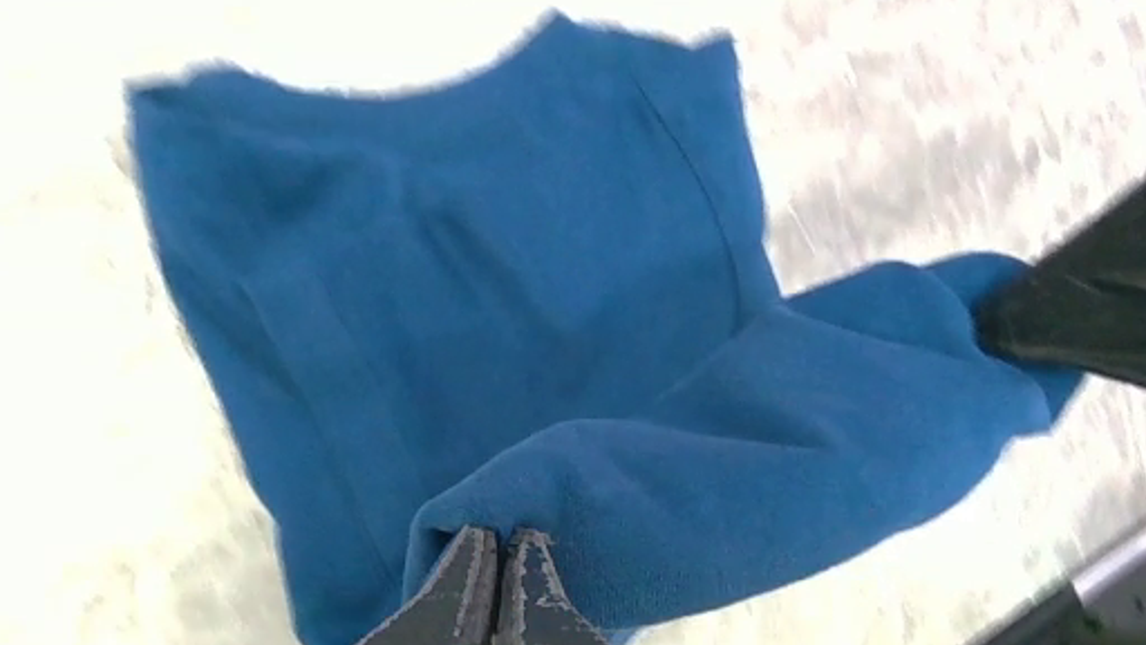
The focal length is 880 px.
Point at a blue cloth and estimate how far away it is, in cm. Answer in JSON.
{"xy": [480, 301], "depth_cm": 33.0}
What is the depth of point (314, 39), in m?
0.317
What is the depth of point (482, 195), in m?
0.336
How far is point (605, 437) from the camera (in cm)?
17.7
